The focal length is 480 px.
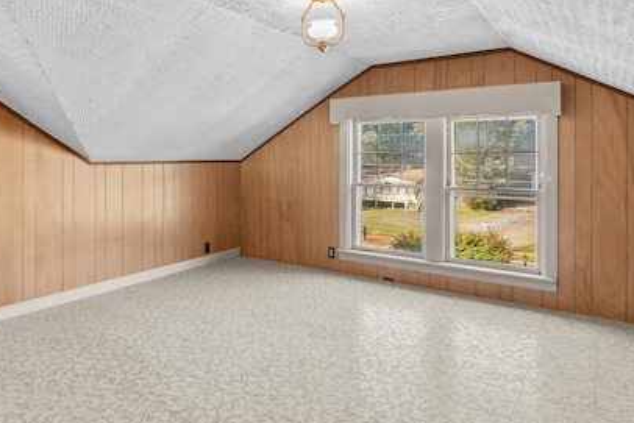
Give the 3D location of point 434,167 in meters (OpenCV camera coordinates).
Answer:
(0.99, -0.39, 4.26)

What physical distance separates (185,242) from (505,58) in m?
3.28

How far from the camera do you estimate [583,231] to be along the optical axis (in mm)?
3764

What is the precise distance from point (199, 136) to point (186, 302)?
1.46m

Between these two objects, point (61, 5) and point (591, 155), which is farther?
point (591, 155)

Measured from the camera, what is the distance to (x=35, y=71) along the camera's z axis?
2.45 m

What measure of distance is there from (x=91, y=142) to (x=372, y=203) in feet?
8.61

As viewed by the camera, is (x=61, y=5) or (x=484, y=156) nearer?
(x=61, y=5)

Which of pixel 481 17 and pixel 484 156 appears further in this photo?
pixel 484 156

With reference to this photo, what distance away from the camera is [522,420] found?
2.32m

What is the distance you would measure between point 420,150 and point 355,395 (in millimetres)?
2527

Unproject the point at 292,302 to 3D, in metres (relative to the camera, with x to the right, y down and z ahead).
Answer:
(-0.21, 0.70, 3.83)

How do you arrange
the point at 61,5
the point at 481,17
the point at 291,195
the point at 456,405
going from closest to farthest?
the point at 61,5 → the point at 456,405 → the point at 481,17 → the point at 291,195

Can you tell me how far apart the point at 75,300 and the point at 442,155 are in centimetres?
325

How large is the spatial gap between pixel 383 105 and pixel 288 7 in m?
1.88

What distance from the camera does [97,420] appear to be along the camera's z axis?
6.72 feet

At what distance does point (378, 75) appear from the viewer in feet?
14.4

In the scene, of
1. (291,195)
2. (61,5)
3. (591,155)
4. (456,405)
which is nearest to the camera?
(61,5)

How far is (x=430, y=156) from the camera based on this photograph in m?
4.26

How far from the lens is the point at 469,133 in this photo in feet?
13.7

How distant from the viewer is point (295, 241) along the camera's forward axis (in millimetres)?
5018

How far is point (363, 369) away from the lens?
8.94ft

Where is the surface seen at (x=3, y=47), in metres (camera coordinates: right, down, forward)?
(-1.69, -0.88, 2.30)
